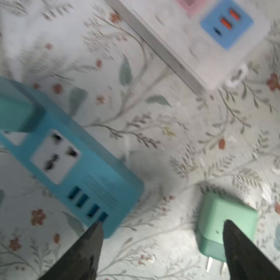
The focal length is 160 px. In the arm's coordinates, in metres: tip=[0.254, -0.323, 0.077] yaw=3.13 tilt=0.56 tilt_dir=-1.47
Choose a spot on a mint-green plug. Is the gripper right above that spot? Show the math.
Mint-green plug: pixel (221, 213)
Going straight down, the gripper lands at: (165, 200)
Gap right in the picture ~ 0.048 m
Gap up in the picture ~ -0.003 m
Picture right, in the arm's axes = (cos(yaw), sin(yaw)) = (cos(3.13), sin(3.13)) = (-1.000, 0.012)
Picture up, in the arm's axes = (-sin(yaw), cos(yaw)) = (-0.012, -1.000)
Move = gap right * picture right + gap up * picture up = 0.048 * (-1.000, 0.012) + (-0.003) * (-0.012, -1.000) = (-0.048, 0.004) m
New position = tip + move = (0.254, -0.323) + (-0.048, 0.004) = (0.206, -0.319) m
Length of the move = sqrt((-0.048)**2 + 0.004**2) = 0.048 m
Lined up (within 0.02 m)? 0.048 >= 0.02, so no
